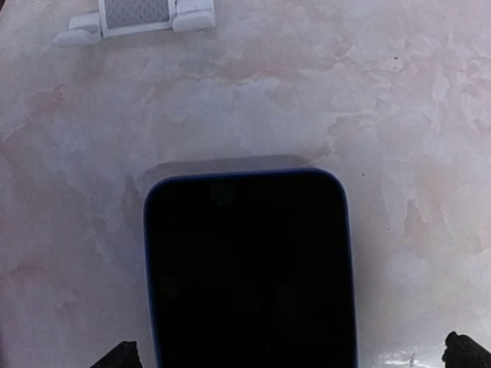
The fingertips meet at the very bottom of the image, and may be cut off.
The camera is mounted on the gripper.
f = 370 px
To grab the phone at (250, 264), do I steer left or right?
left
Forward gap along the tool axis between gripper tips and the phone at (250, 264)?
about 1.3in
